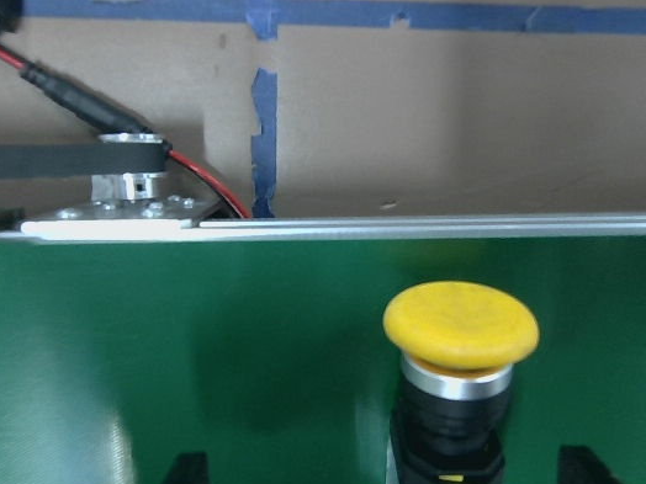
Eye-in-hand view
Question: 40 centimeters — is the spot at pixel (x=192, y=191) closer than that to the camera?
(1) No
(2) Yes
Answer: 2

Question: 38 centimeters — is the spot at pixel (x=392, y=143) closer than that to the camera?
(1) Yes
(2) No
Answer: 1

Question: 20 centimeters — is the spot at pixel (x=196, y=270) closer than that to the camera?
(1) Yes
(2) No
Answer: 1

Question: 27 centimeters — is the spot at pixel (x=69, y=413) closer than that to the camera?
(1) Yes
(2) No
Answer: 1

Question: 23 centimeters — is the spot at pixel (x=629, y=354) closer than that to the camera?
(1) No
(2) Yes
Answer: 2

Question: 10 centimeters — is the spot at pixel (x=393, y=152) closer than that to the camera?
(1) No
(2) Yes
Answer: 1

